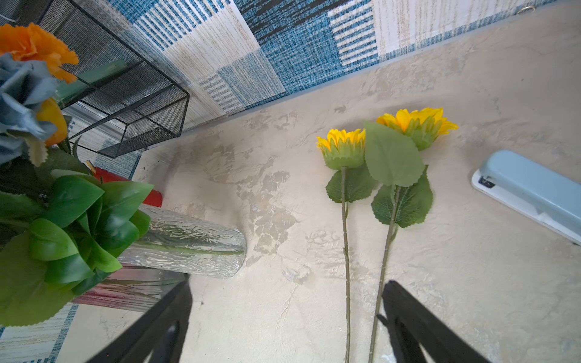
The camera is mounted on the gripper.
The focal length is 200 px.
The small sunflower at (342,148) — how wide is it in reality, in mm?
roughly 61 millimetres
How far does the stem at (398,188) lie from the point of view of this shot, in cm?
Estimated at 26.9 centimetres.
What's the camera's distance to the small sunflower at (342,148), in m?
Roughly 0.288 metres.
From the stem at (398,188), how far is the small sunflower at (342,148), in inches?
Estimated: 3.5 inches.
